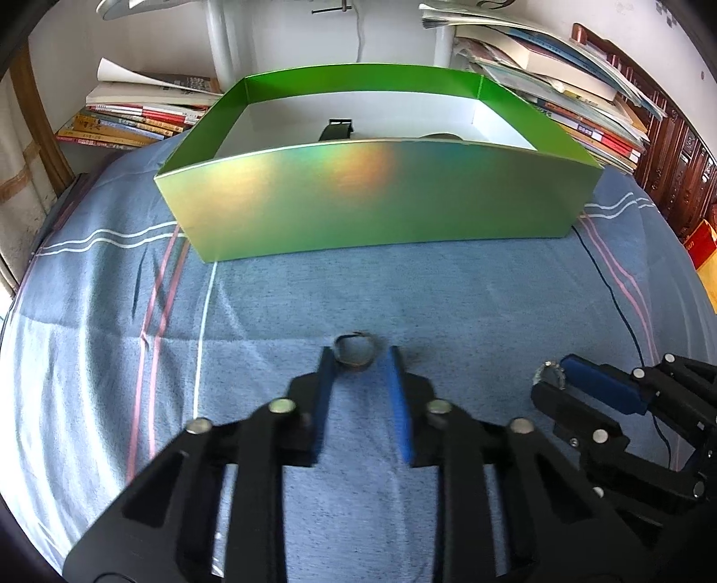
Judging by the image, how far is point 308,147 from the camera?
108 mm

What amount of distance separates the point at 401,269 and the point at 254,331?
91mm

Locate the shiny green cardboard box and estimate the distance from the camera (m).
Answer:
(381, 197), 0.137 m

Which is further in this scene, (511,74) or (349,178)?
(511,74)

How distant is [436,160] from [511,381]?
0.117 m

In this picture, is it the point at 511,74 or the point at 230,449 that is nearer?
the point at 230,449

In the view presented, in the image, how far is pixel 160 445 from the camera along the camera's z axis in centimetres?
9.8

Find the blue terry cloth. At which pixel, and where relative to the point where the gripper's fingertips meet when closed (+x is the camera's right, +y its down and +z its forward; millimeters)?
[448,305], offset (50, -23, 17)

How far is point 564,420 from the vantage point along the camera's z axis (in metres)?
0.085

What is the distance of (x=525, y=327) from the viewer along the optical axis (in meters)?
0.138

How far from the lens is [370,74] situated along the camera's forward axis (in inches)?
9.02

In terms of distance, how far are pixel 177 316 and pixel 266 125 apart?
8.99 inches

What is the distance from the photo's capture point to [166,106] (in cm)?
25.1

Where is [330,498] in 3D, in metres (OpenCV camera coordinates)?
(-0.012, 0.093, 0.093)

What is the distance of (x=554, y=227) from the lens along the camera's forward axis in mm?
167

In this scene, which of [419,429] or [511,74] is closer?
[419,429]

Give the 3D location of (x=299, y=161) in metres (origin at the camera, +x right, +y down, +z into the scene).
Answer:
(-0.026, -0.055, 0.113)

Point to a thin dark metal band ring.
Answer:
[354,353]

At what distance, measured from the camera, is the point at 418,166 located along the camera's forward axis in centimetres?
12.1

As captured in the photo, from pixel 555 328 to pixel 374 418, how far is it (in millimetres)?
121
